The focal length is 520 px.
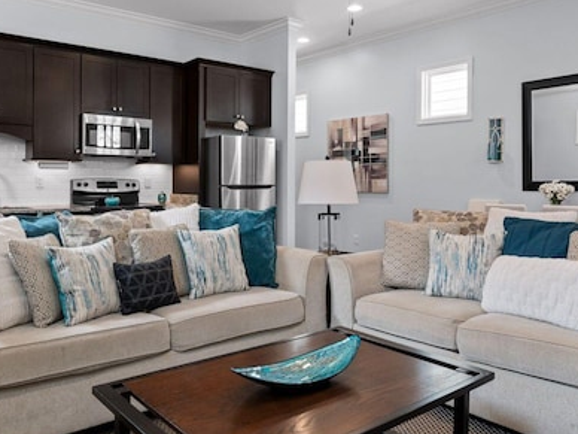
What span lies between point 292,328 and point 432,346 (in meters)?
0.77

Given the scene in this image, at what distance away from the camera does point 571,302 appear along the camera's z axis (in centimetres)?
236

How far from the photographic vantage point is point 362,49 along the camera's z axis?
21.5ft

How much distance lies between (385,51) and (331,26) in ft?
2.71

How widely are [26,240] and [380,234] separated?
15.3 ft

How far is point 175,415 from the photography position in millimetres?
1482

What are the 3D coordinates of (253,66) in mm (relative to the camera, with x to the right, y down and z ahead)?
(-434, -1834, 6156)

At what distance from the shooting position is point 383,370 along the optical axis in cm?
187

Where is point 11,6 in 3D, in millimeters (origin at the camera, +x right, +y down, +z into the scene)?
(-2593, -1961, 4489)

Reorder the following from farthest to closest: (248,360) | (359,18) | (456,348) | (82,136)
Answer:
(359,18) > (82,136) > (456,348) > (248,360)

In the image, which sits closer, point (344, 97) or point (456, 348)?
point (456, 348)

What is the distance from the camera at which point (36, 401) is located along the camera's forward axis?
202 cm

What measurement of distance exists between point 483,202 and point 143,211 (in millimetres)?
3513

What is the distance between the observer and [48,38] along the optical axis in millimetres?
4742

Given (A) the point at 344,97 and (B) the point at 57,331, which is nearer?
(B) the point at 57,331

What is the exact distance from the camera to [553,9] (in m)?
4.91

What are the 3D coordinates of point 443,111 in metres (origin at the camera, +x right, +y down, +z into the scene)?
(1.69, -1.18, 5.84)

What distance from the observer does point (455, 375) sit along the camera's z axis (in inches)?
72.1

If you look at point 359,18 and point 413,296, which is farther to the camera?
point 359,18

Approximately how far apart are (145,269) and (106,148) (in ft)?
9.13

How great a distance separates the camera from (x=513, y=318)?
8.22 ft

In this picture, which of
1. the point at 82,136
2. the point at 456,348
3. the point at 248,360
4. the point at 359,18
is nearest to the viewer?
the point at 248,360

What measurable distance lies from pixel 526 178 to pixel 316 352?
3.97 meters
